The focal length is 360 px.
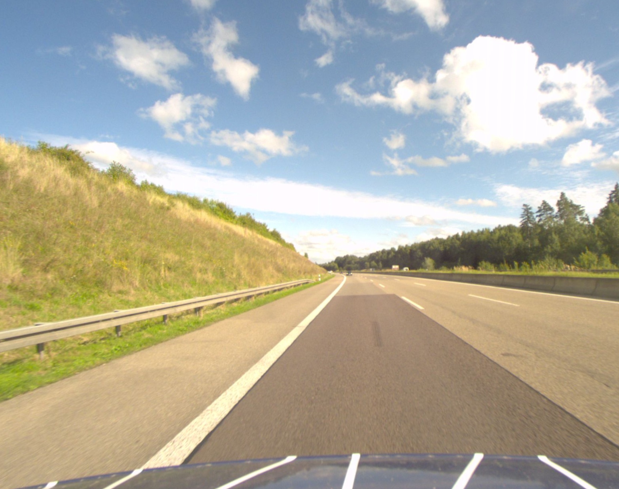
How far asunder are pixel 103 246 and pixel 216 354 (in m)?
12.4

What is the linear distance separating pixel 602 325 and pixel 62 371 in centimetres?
1188

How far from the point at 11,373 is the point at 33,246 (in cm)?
739

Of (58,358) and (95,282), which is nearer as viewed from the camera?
(58,358)

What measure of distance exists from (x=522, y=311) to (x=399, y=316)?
13.9 ft

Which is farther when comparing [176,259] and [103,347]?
[176,259]

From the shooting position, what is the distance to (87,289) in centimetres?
1254

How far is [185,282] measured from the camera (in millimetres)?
18806

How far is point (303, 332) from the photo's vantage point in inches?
389

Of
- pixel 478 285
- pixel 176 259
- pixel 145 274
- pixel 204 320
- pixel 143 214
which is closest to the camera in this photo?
pixel 204 320

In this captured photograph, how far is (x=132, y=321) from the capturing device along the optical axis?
29.0 ft

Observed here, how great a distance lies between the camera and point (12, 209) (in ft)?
50.8

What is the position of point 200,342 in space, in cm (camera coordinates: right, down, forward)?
(-260, 243, 919)

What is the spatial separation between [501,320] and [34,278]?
13.7 metres

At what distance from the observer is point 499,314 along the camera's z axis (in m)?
10.9

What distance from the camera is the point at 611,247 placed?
2696 inches

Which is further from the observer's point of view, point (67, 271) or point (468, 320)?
point (67, 271)

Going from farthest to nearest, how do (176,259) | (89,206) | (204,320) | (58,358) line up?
(89,206)
(176,259)
(204,320)
(58,358)

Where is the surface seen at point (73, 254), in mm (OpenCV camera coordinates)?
(-8684, 451, 14990)

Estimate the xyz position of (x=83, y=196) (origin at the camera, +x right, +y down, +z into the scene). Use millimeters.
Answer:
(-12548, -2621, 22778)

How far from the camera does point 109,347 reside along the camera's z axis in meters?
8.52

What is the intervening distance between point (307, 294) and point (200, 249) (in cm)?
1025

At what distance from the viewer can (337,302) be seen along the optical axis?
711 inches
